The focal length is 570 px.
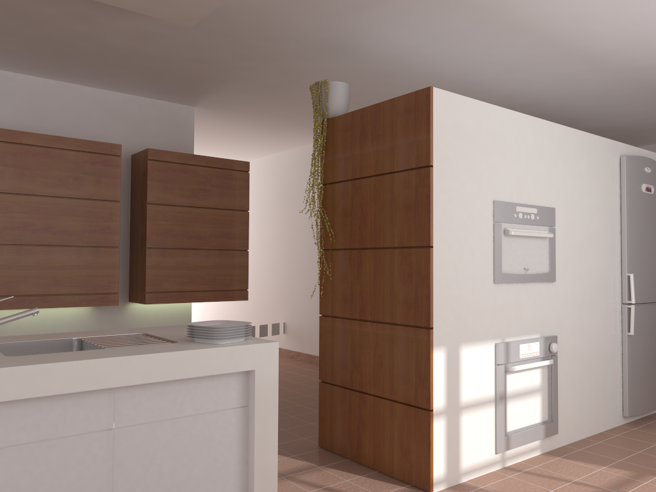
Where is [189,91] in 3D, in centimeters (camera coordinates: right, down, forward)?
(-112, -124, 458)

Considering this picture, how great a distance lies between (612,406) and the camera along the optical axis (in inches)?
154

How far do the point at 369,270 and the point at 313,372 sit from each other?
299 cm

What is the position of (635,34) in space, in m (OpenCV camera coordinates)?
(1.84, -1.27, 3.40)

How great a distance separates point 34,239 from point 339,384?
7.54 ft

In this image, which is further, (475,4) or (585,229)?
(585,229)

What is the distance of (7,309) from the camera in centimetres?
376

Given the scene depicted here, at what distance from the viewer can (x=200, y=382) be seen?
82.7 inches

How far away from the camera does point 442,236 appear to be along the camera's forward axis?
112 inches

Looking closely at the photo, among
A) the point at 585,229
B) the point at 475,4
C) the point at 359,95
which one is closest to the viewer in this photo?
the point at 475,4

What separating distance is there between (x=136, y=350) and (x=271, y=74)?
270cm

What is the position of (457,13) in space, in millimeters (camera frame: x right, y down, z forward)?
(714, -1281, 3126)

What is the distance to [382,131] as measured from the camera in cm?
309

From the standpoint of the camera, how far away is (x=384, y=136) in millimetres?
3076

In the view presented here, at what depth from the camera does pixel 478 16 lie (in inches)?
125

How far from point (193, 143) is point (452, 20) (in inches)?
103

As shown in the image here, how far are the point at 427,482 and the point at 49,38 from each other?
3369 mm

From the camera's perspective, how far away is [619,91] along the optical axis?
4502 millimetres

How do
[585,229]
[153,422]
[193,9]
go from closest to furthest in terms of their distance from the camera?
[153,422] < [193,9] < [585,229]

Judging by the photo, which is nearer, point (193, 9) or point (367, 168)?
point (193, 9)

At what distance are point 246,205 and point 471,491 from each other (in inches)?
117

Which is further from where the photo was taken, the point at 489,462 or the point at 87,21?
the point at 87,21

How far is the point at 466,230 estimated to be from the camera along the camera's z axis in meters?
2.97
